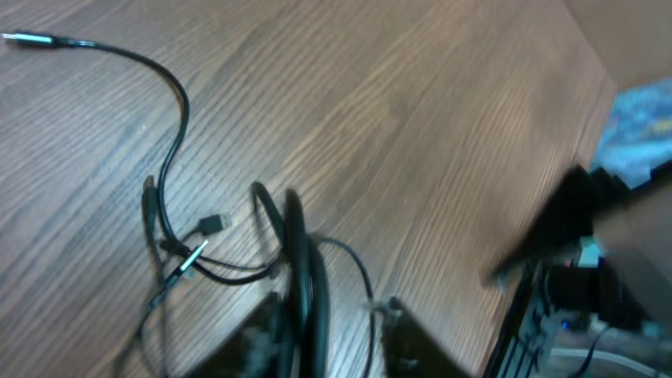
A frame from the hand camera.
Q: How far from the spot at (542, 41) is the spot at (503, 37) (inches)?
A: 4.7 in.
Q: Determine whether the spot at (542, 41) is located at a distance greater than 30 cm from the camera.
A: Yes.
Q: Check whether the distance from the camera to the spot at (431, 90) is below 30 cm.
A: No.
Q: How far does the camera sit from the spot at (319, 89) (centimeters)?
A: 38.8 cm.
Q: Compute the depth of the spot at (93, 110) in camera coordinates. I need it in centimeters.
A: 28.1 cm.
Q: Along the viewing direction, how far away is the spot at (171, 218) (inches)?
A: 11.6 in.
